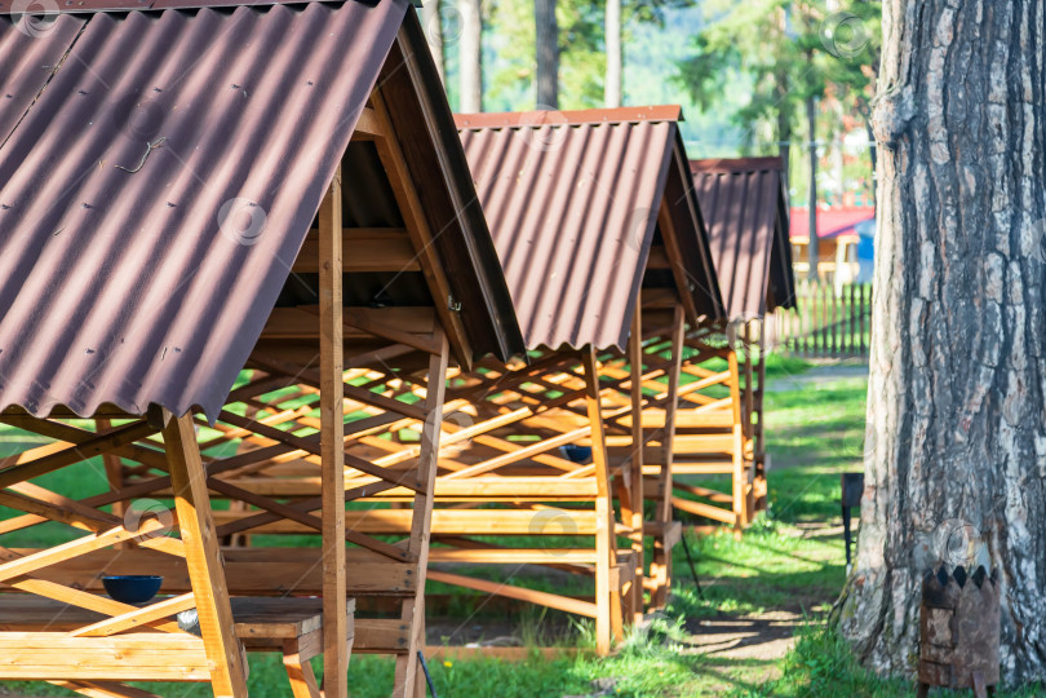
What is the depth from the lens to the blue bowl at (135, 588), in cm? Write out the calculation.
Opposite edges: (101, 581), (162, 581)
Physical size across the view ≈ 24.7 cm
Size in the image = 162 - 101 = 61 px
Focal length ≈ 1230 px
Distance from the camera = focal length * physical size / size in the image = 1230 * 24.7 / 61 = 498.0 cm
